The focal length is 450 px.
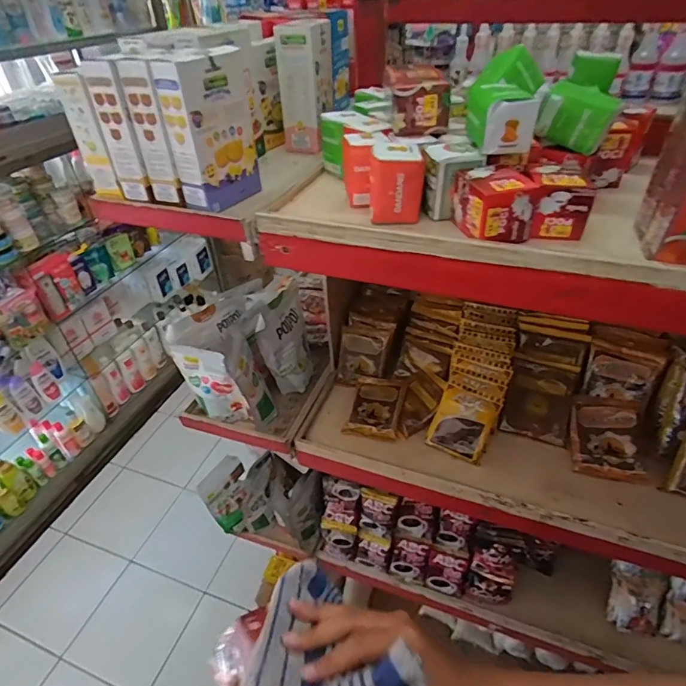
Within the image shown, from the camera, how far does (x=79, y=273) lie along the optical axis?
5.522ft

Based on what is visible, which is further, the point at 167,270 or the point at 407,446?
the point at 167,270

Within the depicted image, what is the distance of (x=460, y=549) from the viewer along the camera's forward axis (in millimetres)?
913

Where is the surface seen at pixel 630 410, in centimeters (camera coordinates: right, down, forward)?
(46.6, 10.9, 72.6)

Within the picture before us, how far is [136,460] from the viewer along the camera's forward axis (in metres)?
1.91

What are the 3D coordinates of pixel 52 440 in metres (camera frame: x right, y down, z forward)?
(-1.113, 0.375, 1.712)

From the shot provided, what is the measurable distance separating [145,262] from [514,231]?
1991 mm

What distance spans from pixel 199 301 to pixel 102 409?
785mm

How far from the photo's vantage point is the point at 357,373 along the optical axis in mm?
867

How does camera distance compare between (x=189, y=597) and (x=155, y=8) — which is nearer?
(x=189, y=597)

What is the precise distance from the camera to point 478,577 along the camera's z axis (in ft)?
2.96

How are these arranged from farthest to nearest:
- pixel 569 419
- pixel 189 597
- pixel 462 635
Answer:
pixel 189 597 > pixel 462 635 > pixel 569 419

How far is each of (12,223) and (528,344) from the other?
1.53m

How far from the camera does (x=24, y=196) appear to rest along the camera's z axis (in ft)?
4.96

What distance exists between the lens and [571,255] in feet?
1.39

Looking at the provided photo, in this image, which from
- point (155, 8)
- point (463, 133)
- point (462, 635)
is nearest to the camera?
point (463, 133)

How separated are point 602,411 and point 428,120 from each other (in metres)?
0.55

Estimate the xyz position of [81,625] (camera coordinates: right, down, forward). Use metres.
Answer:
(-0.819, 0.886, 1.400)

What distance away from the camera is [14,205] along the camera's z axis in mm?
1396

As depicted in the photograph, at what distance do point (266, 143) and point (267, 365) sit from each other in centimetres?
38.0

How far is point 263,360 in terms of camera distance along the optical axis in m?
0.81

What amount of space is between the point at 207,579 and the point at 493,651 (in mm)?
915
